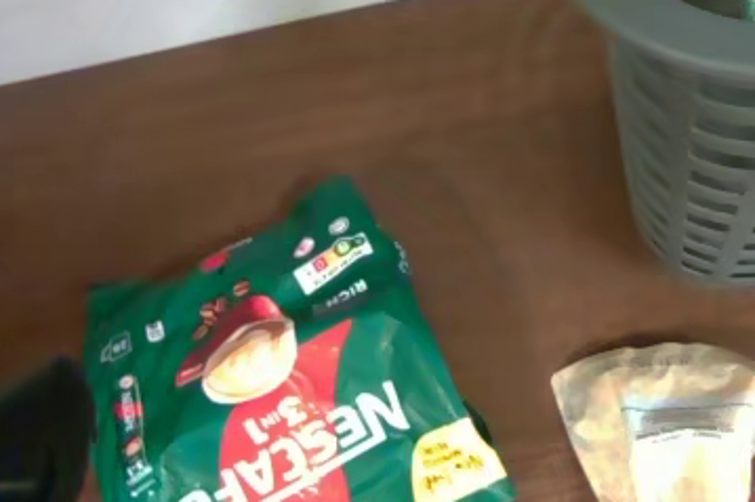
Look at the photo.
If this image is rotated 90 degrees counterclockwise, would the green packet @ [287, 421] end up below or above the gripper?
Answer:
below
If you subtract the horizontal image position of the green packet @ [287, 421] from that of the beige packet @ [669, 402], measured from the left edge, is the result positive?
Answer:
yes
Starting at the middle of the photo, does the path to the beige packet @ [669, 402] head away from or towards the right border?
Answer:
towards
